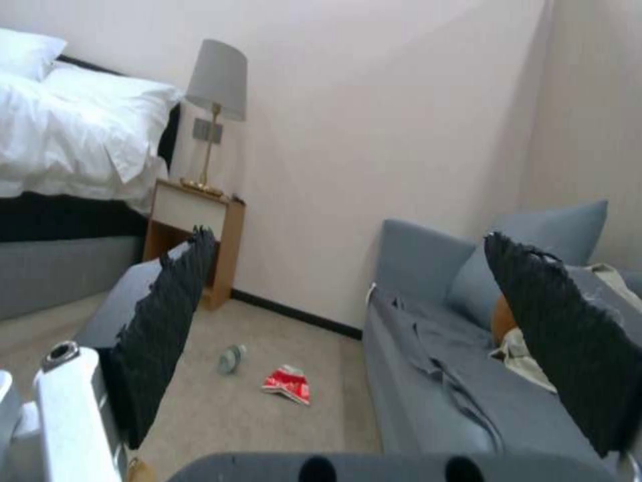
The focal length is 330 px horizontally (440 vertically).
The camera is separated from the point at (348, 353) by 174 cm.
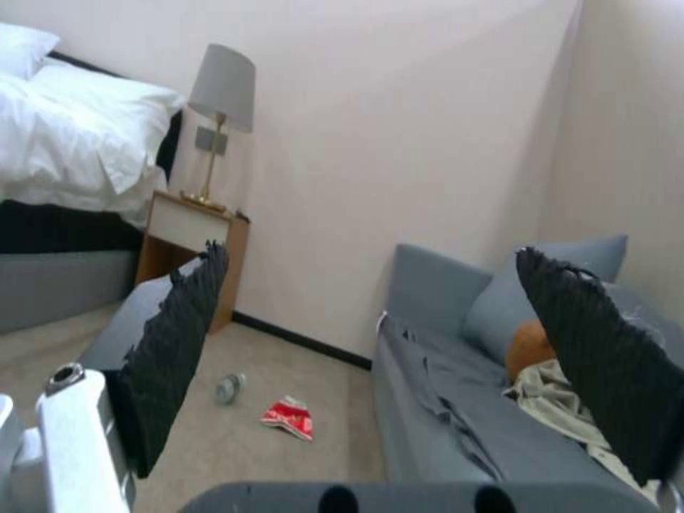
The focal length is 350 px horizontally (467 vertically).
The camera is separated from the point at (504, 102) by 199 cm.
